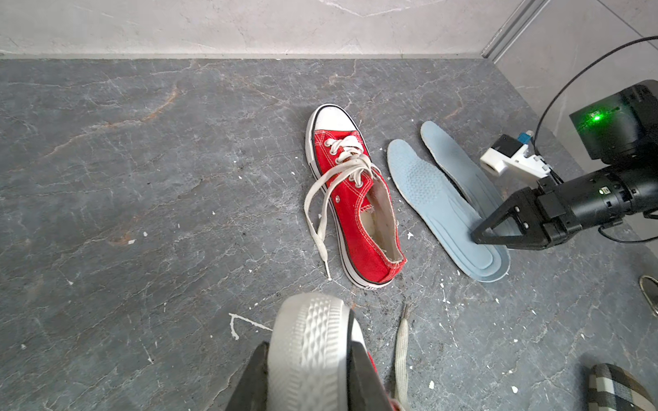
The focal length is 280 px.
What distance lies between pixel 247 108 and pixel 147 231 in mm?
219

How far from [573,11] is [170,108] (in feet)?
2.79

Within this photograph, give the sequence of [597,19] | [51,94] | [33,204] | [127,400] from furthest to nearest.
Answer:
[597,19] > [51,94] > [33,204] > [127,400]

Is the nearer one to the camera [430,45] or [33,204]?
[33,204]

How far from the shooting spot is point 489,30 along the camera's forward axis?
0.72 m

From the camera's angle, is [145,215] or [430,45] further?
[430,45]

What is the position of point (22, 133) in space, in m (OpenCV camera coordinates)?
(-0.345, -0.075, 0.284)

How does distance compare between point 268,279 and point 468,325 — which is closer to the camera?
point 268,279

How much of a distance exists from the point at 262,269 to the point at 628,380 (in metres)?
0.46

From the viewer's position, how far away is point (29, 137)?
0.28 metres

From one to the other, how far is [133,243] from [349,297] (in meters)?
0.24

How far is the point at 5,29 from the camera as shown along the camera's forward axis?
31.7 cm

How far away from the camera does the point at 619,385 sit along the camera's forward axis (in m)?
0.35

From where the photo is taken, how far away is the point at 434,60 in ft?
2.13

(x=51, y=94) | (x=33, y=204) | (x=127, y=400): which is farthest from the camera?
(x=51, y=94)

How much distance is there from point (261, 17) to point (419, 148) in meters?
0.34

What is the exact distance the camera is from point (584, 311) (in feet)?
1.43

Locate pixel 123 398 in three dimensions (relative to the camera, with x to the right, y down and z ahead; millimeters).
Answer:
(-174, 152, 219)

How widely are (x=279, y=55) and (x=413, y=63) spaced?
300mm

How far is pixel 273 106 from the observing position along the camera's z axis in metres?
0.43

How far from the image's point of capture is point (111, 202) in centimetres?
28.4

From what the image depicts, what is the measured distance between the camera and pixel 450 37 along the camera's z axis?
677mm

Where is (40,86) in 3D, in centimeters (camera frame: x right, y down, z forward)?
(-35.7, -13.7, 31.5)
